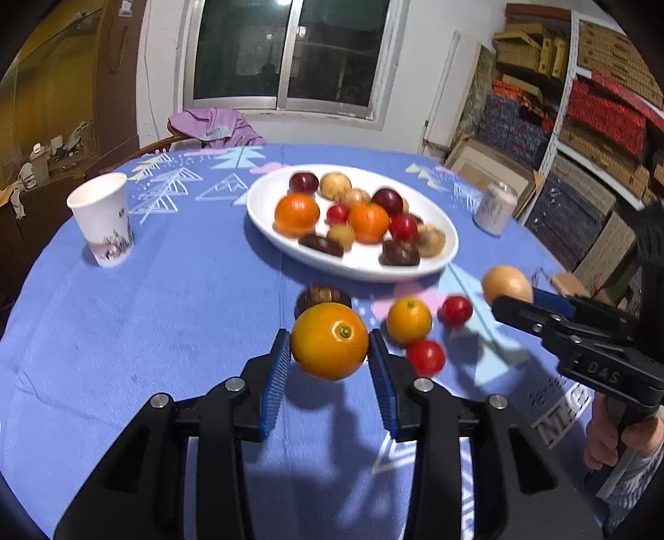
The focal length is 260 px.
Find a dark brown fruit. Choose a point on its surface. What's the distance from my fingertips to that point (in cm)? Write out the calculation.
Where the fingertips would meet: at (327, 340), depth ≈ 13.1 cm
Dark brown fruit: at (322, 296), depth ≈ 19.6 cm
Forward = object depth - fingertip depth = 19.6 - 13.1 = 6.5 cm
Right of the fingertips ≈ -0.4 cm
Down from the fingertips ≈ -1.7 cm
Straight-line distance = √(forward² + right² + down²) = √(6.5² + (-0.4)² + (-1.7)²) = 6.7 cm
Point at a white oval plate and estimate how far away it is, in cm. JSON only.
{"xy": [266, 200], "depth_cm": 29.8}
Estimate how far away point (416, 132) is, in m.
1.347
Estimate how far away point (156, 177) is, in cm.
35.8
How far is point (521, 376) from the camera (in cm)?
18.0
